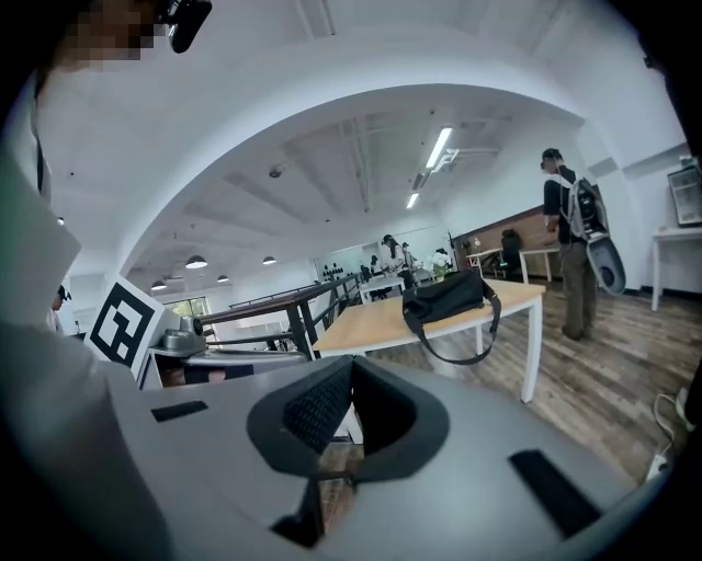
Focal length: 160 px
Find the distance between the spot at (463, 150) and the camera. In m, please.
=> The spot at (463, 150) sits about 2.286 m away.
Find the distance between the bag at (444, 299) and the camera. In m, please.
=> The bag at (444, 299) sits about 0.676 m away.
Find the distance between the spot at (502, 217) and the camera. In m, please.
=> The spot at (502, 217) sits about 2.754 m away.
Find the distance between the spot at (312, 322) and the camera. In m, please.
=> The spot at (312, 322) sits about 1.079 m away.
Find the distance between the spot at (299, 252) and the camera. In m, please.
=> The spot at (299, 252) sits about 5.521 m away.
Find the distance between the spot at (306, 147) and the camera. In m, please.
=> The spot at (306, 147) sits about 2.477 m away.
